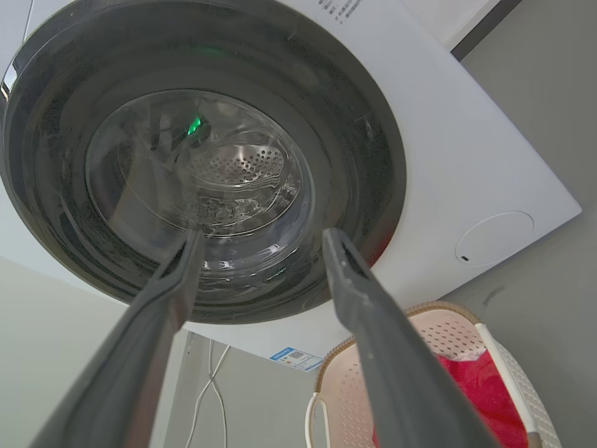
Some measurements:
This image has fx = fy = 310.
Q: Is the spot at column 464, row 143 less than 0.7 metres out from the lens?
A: yes
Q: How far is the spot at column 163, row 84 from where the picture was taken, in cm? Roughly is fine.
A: about 29 centimetres
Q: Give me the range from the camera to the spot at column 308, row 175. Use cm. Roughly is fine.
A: about 38 centimetres
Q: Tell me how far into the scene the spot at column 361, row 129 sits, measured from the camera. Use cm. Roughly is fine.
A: about 33 centimetres
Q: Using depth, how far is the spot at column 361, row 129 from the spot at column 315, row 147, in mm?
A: about 52 millimetres
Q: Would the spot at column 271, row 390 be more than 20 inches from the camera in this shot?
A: yes
